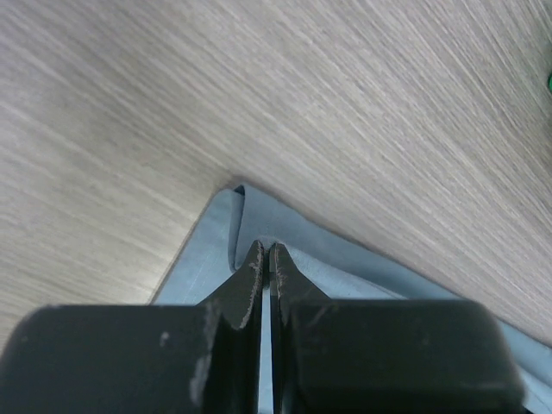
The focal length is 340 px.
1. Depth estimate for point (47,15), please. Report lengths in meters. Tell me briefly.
Close to 0.153 m.
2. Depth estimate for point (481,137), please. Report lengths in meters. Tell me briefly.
Close to 0.257 m.
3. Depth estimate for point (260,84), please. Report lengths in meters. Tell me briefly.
Close to 0.192 m.
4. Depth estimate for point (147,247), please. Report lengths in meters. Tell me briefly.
Close to 0.197 m.
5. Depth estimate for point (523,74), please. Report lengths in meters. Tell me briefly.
Close to 0.253 m.
